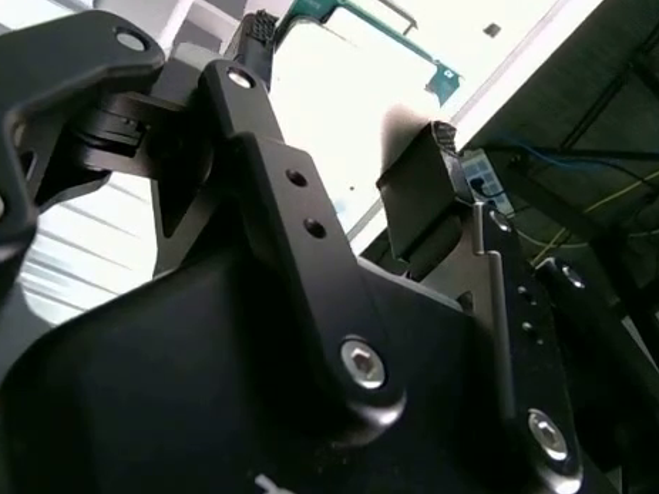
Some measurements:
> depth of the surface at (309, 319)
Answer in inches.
2.8
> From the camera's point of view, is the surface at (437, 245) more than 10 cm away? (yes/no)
yes
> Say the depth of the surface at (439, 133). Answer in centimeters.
15.7
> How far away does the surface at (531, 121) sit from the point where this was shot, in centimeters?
129.7
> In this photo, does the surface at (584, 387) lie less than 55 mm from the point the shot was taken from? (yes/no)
no
